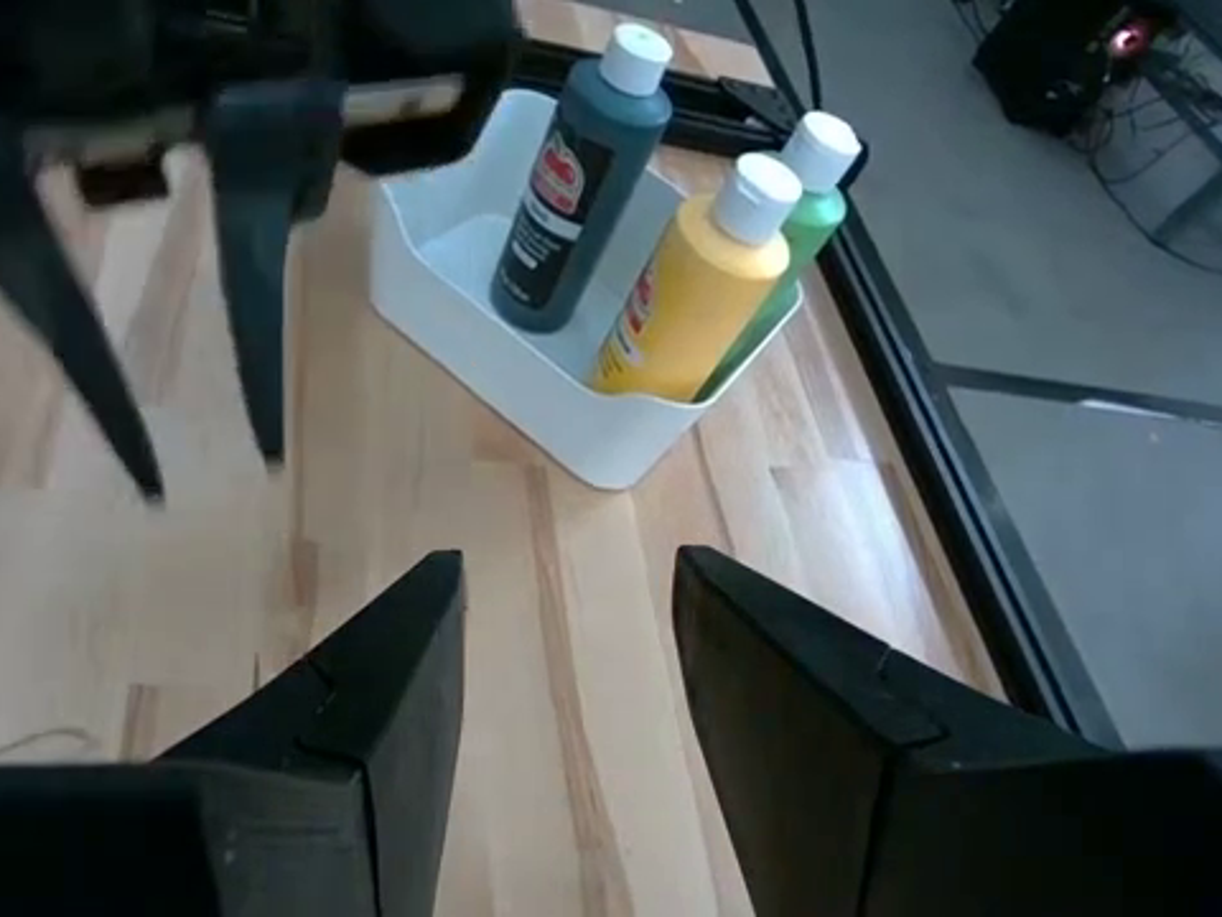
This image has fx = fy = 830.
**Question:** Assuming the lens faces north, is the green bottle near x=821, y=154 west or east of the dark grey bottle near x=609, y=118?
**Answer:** east

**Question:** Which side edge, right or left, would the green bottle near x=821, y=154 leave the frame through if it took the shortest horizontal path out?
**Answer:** right

